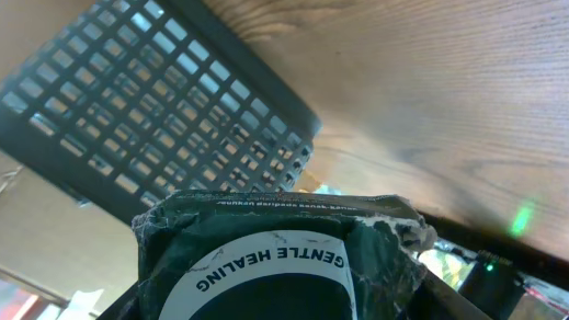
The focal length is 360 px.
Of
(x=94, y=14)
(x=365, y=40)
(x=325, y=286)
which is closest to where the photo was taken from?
(x=325, y=286)

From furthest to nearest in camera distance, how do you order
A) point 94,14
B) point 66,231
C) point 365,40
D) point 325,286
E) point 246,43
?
point 66,231
point 246,43
point 94,14
point 365,40
point 325,286

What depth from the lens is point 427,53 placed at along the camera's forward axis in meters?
0.26

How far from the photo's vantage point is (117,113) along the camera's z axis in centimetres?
40.3

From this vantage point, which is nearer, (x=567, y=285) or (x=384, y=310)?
(x=384, y=310)

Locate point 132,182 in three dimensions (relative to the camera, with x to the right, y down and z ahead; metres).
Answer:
(-0.182, 0.027, 0.416)

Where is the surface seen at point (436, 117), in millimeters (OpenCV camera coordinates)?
(138, -38, 329)

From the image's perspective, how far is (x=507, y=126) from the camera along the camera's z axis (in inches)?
10.89

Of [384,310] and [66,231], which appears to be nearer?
[384,310]

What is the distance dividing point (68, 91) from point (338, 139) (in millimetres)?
375

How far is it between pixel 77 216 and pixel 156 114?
46.2cm

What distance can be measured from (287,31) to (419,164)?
0.23m

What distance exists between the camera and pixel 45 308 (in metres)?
0.76

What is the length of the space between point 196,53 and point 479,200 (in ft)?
1.25

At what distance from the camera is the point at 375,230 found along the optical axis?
7.9 centimetres

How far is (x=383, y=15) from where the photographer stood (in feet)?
0.85

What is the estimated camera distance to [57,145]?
37.2 cm

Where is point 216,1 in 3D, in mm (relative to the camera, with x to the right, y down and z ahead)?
(-81, -187, 418)

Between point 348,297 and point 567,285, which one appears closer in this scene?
point 348,297

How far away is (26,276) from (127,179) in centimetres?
50.1

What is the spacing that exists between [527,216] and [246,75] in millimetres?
362

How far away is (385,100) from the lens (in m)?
0.36

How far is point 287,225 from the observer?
0.08m
